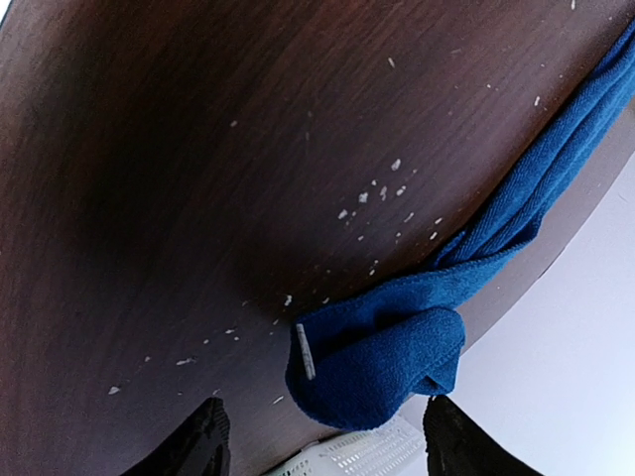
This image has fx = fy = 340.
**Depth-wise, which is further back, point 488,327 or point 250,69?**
Point 488,327

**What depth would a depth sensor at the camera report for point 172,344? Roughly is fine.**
Around 106 millimetres

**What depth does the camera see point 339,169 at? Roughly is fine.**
Around 93 millimetres

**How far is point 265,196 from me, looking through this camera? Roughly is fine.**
Around 86 millimetres

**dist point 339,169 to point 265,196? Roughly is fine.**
Around 23 millimetres

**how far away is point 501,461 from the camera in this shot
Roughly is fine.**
Around 53 millimetres

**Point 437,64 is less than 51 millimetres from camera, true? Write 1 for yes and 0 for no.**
0

